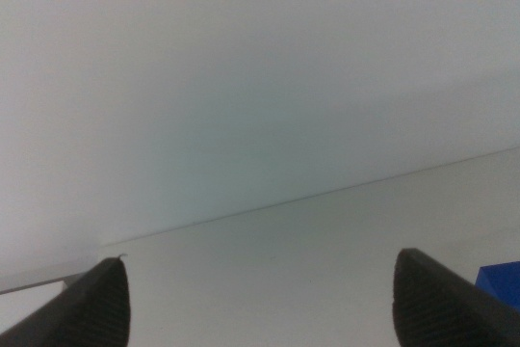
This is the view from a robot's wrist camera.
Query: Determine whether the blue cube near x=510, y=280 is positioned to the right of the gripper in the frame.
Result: yes
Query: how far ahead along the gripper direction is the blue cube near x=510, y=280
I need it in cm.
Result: That'd be 27.2 cm.
